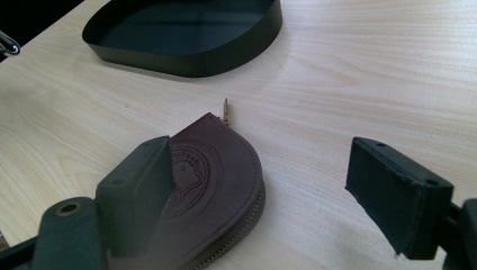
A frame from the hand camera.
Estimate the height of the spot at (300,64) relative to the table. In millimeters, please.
0 mm
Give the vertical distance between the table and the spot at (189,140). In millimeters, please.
26 mm
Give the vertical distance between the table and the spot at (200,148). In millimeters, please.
26 mm
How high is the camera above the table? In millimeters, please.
154 mm
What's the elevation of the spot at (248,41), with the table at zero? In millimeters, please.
19 mm
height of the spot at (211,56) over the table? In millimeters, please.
22 mm
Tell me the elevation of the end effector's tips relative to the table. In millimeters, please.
60 mm
